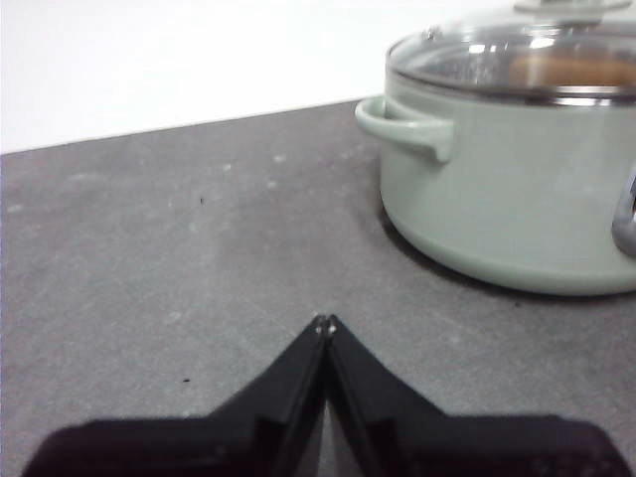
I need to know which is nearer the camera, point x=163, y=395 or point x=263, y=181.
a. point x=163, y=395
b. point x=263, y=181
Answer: a
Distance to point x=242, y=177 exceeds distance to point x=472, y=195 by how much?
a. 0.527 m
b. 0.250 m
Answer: b
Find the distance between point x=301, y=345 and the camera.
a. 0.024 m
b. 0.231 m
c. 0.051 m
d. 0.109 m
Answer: d
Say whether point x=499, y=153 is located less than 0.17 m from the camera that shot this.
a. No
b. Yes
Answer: a
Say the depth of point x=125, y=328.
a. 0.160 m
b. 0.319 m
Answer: b
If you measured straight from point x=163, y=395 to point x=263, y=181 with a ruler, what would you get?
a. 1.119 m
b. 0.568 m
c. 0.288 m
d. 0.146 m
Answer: c
